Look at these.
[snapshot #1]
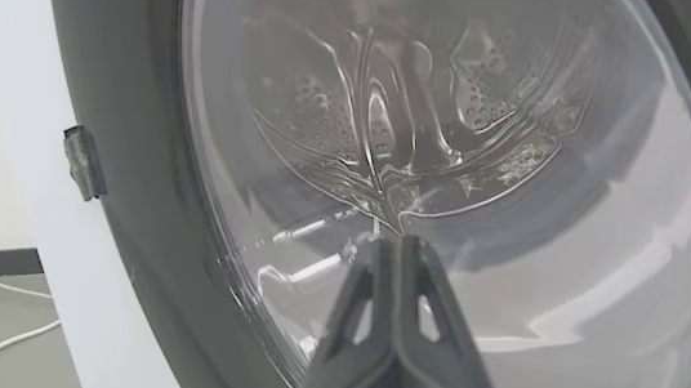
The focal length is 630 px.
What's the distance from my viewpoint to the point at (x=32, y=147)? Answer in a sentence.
I'd say 45.3 centimeters.
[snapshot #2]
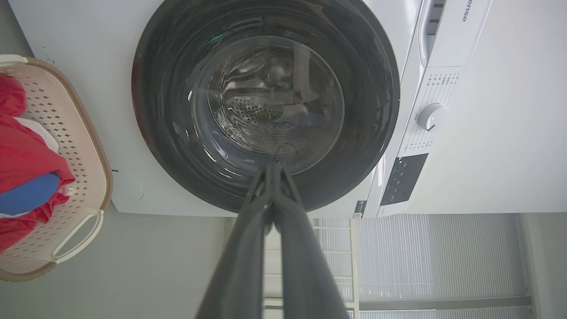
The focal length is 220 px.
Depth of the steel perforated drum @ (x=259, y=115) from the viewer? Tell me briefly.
Approximately 49.4 centimeters.
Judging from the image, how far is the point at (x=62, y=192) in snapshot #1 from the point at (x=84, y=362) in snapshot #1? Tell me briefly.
Roughly 15.6 centimeters.
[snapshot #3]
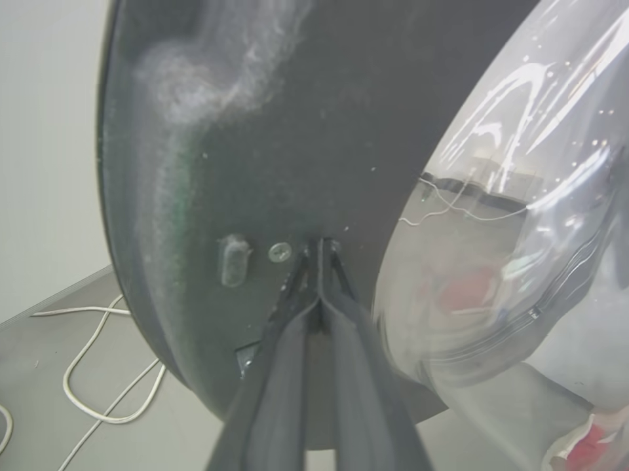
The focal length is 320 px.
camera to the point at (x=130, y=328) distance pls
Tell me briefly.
About 77.0 centimeters from the camera.
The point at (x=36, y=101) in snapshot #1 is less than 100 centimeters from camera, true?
Yep
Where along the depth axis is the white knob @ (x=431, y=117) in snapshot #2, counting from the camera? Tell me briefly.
Somewhere near 43.7 centimeters.
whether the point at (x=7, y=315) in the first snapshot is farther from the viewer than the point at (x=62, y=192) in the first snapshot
Yep
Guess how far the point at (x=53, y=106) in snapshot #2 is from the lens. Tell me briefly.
About 37.3 centimeters.
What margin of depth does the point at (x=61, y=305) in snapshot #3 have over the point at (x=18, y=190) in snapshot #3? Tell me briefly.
Just about 20.6 centimeters.
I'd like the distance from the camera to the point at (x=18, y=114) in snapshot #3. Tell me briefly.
58.2 centimeters.
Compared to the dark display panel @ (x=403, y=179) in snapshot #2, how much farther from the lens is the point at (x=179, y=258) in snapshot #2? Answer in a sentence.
I'd say 51.1 centimeters.
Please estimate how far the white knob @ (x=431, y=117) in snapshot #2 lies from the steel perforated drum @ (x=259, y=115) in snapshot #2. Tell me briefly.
Estimated: 36.1 centimeters.
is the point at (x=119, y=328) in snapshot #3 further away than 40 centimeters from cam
Yep
